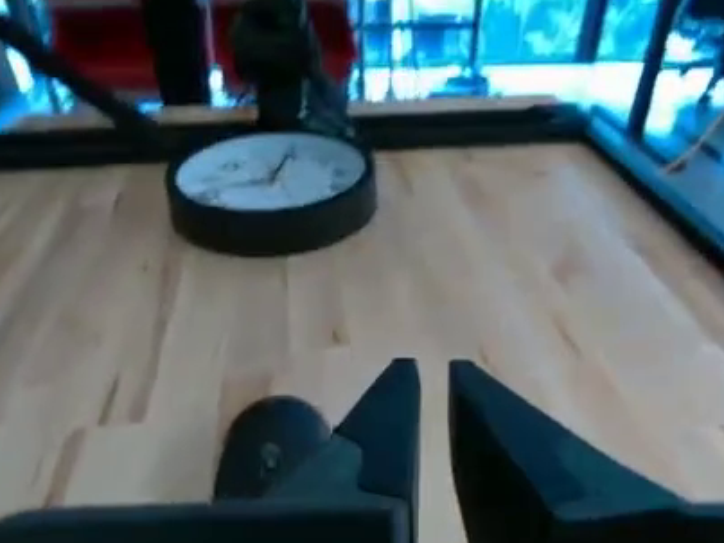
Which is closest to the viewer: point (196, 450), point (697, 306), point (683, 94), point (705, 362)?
point (196, 450)

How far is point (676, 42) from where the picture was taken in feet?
8.217

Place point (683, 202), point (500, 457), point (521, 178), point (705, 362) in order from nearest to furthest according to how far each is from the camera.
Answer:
1. point (500, 457)
2. point (705, 362)
3. point (683, 202)
4. point (521, 178)

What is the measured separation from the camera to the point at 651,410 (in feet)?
1.106

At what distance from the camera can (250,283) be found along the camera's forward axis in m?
0.447

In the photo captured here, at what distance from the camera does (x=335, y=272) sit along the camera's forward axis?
458 mm

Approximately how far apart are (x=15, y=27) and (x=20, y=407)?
40.4 cm

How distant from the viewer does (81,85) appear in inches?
23.94

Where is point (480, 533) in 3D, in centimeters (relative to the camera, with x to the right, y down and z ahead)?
(1.6, 3.5, 7.7)

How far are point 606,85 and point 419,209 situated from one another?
2.557 metres

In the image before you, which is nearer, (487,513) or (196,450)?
(487,513)

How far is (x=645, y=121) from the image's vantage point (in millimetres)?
2535

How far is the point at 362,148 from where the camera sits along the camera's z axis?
22.66 inches

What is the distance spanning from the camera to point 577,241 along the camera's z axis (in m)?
0.497

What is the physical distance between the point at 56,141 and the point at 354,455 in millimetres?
675

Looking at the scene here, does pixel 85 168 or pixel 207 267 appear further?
pixel 85 168

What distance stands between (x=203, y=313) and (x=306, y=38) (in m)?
0.344

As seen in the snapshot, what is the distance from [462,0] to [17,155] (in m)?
2.312

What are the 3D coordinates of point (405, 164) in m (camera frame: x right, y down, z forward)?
(0.047, -0.114, 0.628)

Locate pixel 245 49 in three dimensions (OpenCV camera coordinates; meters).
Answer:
(-0.119, -0.227, 0.610)

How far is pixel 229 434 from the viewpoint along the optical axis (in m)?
0.308

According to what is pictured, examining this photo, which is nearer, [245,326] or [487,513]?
[487,513]

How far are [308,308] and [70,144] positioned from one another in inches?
14.93
